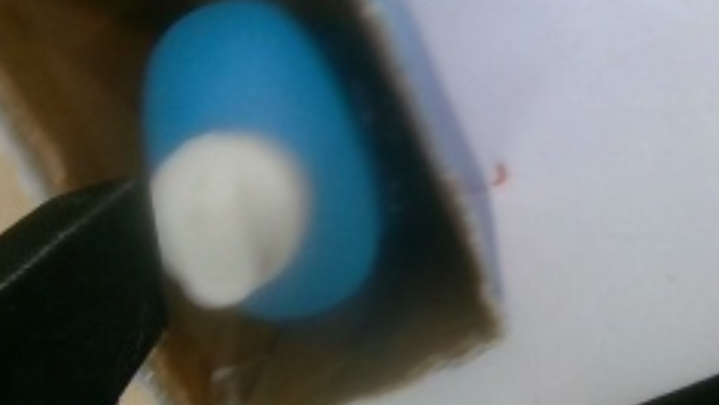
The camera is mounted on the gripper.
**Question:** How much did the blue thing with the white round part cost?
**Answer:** I can't tell its cost from a photo.

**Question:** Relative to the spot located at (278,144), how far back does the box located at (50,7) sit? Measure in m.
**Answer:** ~0.059 m

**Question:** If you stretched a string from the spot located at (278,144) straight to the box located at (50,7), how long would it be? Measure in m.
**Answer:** ~0.106 m

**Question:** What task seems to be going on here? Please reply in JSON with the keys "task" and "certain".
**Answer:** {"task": "possibly picking up or placing a blue and white object at a cardboard container", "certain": false}

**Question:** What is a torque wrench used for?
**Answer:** It is used to tighten bolts or nuts to a specific torque.

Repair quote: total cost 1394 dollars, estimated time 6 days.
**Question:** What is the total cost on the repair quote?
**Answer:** 1394 dollars

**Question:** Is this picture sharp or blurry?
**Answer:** It's quite blurry, especially on the nearest object.

